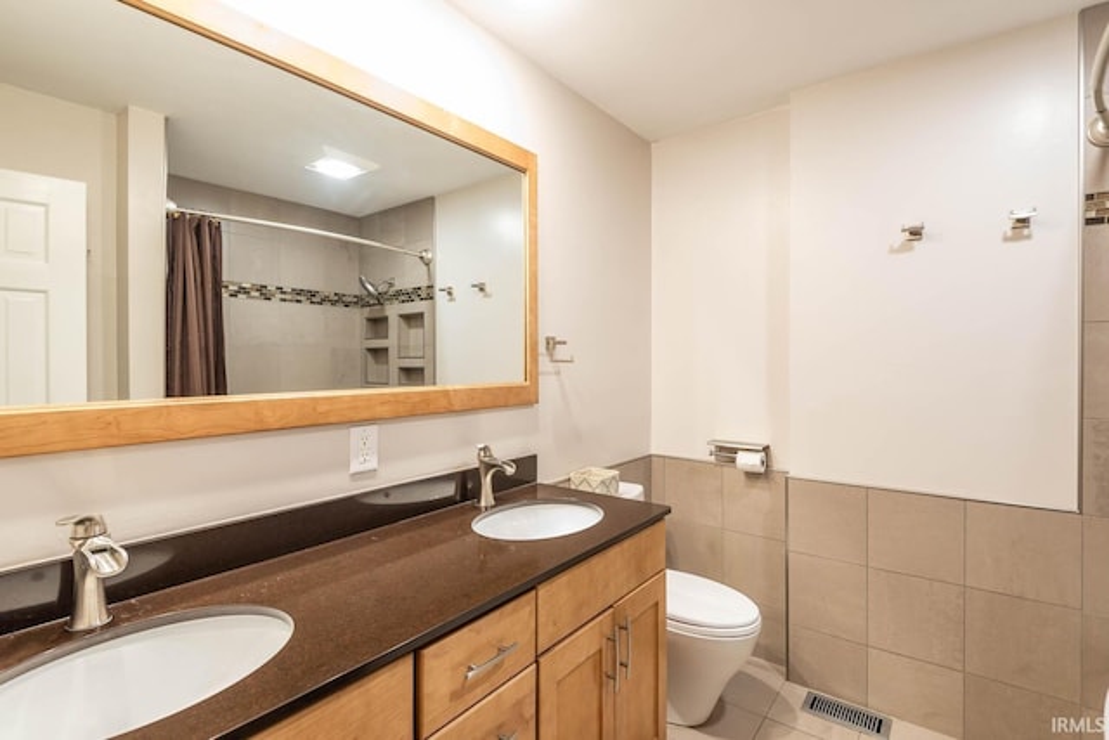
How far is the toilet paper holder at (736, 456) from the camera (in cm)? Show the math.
Edges: (708, 454), (770, 459)
True span ≈ 28.2 cm
Span in pixels = √((770 − 708)² + (459 − 454)²) = 62 px
Focal length ≈ 520 px
Depth = focal length × true span / span in pixels = 520 × 28.2 / 62 = 236.5 cm
